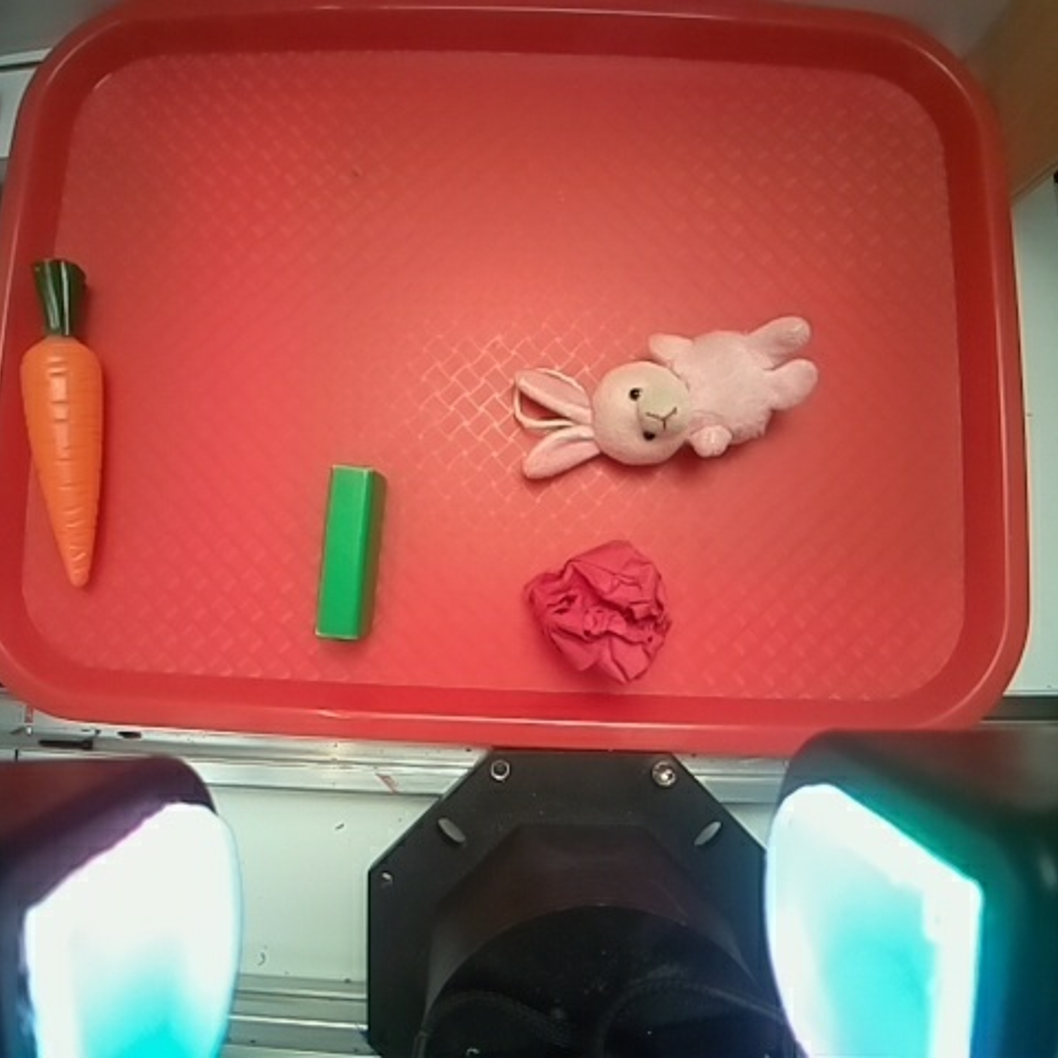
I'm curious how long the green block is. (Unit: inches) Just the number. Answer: 2.5
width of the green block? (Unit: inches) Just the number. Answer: 0.8
